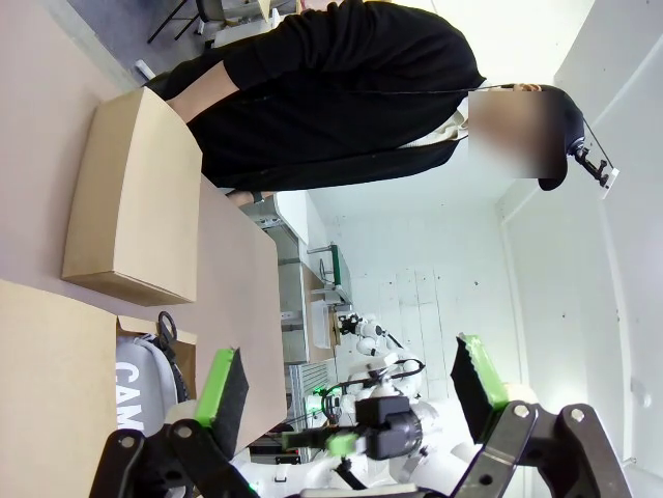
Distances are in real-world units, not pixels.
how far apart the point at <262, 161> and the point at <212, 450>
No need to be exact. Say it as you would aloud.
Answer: Twenty-eight inches.
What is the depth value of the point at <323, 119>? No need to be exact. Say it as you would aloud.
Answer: Twenty-seven inches.
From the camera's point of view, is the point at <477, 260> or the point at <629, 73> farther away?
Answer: The point at <477, 260>.
